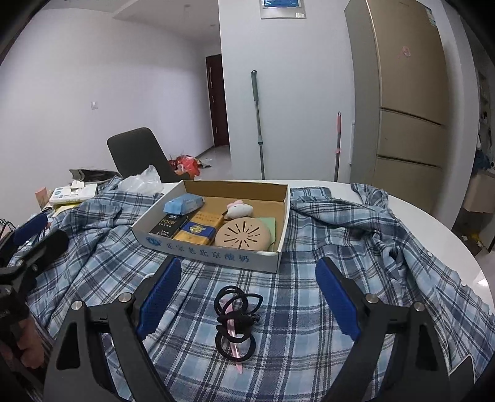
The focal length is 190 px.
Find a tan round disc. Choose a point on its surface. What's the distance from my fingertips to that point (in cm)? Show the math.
Where the fingertips would meet: pixel (248, 258), depth ≈ 12.9 cm
Tan round disc: pixel (243, 234), depth ≈ 27.7 cm
Forward = object depth − fingertip depth = 27.7 − 12.9 = 14.8 cm
Right of the fingertips ≈ -0.6 cm
Down from the fingertips ≈ 0.5 cm
Total distance = √(forward² + right² + down²) = √(14.8² + (-0.6)² + 0.5²) = 14.8 cm
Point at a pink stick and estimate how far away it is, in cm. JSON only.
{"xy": [234, 348], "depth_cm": 14.9}
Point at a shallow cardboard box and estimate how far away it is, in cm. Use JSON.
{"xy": [213, 252], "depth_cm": 23.9}
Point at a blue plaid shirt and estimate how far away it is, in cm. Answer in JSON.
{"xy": [309, 303], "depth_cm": 18.9}
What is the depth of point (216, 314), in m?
0.189
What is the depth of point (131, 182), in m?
0.432
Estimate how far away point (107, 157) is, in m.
1.525
